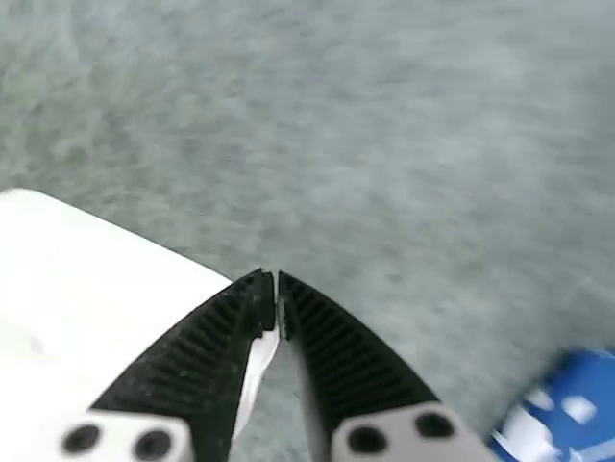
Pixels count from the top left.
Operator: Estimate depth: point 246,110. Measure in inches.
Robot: 6 inches
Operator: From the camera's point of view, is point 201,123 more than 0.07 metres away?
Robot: yes
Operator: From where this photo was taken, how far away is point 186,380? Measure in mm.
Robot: 87 millimetres
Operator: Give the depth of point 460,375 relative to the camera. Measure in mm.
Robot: 203 millimetres
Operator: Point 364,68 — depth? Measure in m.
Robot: 0.16 metres
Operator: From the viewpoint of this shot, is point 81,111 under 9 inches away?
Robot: yes
